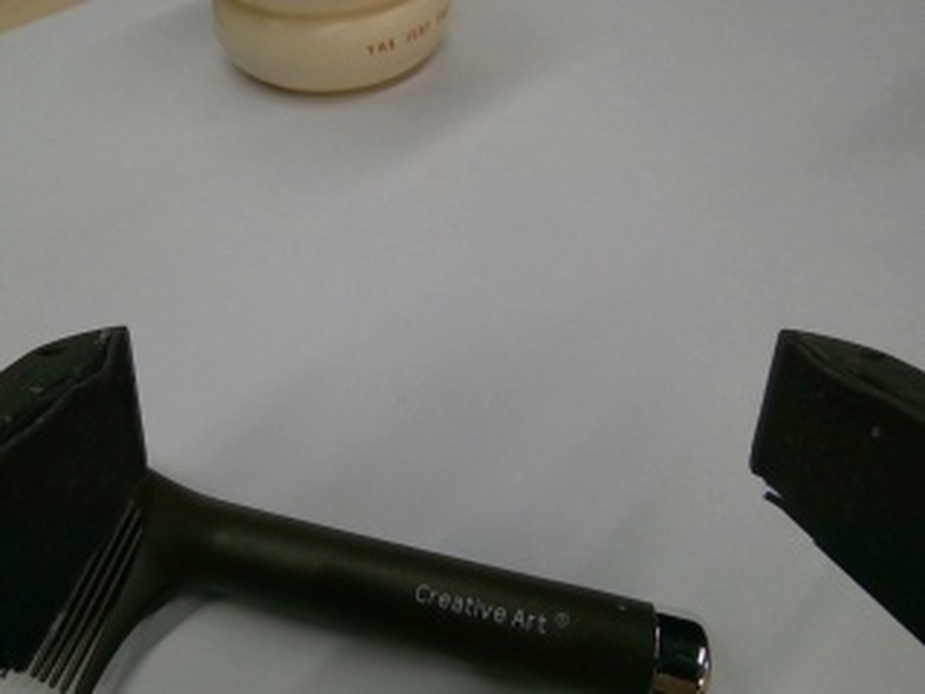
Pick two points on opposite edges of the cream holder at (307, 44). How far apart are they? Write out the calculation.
Actual size ~ 8.6 cm
Opposite edges: (226, 46), (435, 46)
Apparent size = 435 - 226 = 209 px
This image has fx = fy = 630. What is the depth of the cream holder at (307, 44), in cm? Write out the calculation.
Distance from the camera = focal length * actual size / apparent size = 630 * 8.6 / 209 = 25.9 cm
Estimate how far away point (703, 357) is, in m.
0.18
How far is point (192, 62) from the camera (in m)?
0.28
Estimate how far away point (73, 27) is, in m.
0.31
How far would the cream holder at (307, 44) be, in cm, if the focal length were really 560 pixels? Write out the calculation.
Distance from the camera = focal length * actual size / apparent size = 560 * 8.6 / 209 = 23.0 cm
